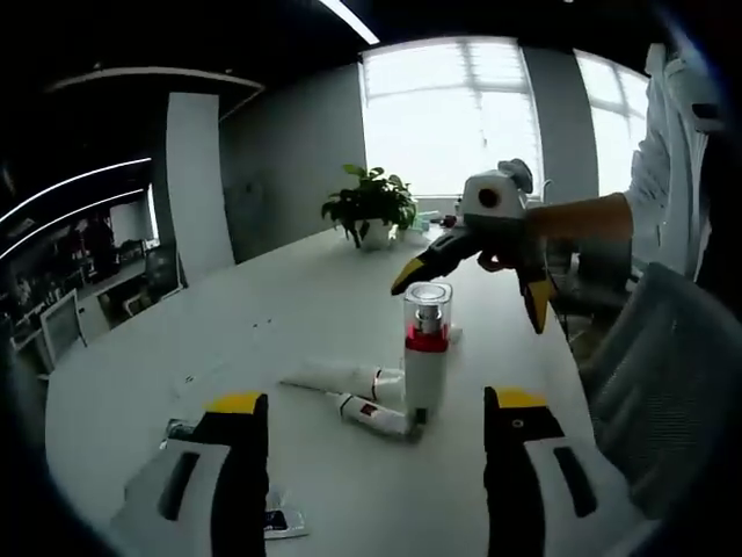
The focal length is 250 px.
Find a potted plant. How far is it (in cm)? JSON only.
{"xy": [366, 209], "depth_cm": 94.1}
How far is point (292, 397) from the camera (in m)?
0.294
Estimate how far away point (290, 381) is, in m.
0.324
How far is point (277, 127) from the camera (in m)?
2.535
